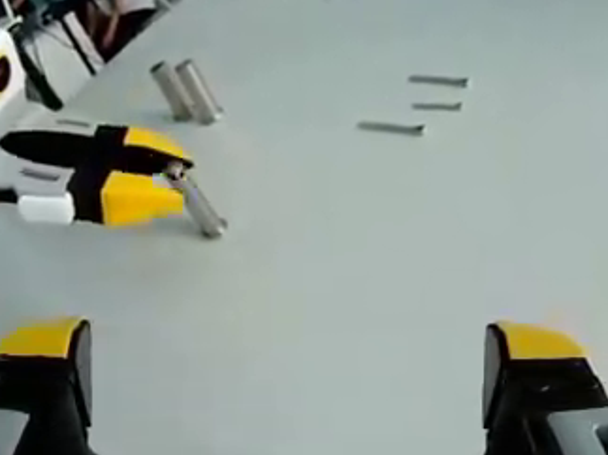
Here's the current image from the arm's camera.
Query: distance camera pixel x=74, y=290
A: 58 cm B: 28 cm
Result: B
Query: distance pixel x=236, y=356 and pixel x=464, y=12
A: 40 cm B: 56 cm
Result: A
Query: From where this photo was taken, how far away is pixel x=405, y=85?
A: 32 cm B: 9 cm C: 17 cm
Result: A
